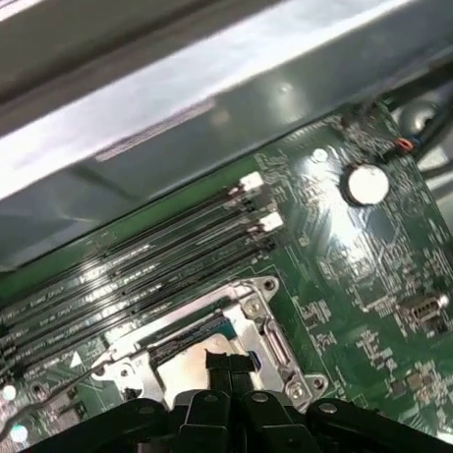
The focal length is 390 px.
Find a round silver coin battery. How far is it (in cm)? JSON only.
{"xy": [368, 183], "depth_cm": 19.5}
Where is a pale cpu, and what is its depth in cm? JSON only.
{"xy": [184, 371], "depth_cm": 18.9}
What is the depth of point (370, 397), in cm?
19.9
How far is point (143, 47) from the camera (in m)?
0.05
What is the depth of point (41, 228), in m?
0.15
